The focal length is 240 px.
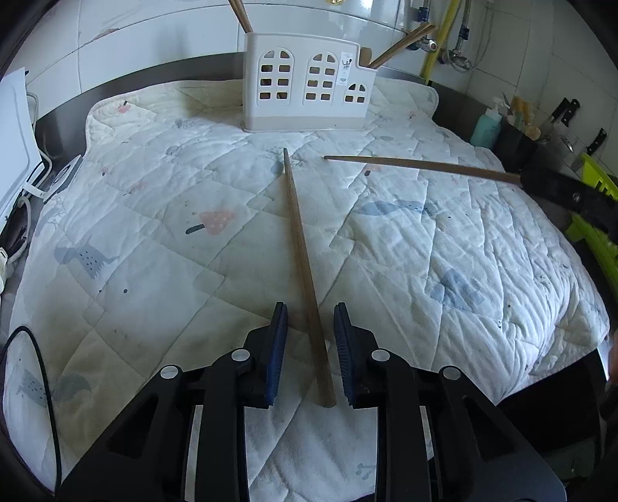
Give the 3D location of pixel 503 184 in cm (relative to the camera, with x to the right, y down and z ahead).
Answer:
(33.9, -11.5, 30.9)

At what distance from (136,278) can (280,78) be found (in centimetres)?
27.5

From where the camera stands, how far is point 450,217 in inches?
8.22

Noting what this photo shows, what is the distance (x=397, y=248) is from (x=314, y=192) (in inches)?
3.35

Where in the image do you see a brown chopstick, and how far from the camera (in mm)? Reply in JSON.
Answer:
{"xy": [303, 259], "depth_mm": 151}

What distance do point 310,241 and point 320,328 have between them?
2.50 inches

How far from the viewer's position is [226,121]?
0.316m

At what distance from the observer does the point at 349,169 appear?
0.788 feet

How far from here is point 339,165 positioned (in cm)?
24.3

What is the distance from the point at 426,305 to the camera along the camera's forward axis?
140mm

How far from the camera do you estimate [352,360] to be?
7.9cm

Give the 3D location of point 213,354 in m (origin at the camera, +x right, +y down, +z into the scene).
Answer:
(-0.049, 0.053, 0.105)

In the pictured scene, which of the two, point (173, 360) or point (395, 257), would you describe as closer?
point (173, 360)

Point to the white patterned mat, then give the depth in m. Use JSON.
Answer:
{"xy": [155, 216], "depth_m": 0.162}

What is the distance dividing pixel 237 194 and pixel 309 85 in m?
0.193

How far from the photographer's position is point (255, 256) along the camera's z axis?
0.150 meters

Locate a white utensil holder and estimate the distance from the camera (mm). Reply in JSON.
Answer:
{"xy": [307, 87], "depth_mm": 262}

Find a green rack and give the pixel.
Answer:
(595, 243)

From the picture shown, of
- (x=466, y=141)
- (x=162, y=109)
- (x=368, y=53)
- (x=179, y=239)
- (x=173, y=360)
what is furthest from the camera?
(x=466, y=141)

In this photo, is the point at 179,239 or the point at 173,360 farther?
the point at 179,239

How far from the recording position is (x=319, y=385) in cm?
10.2
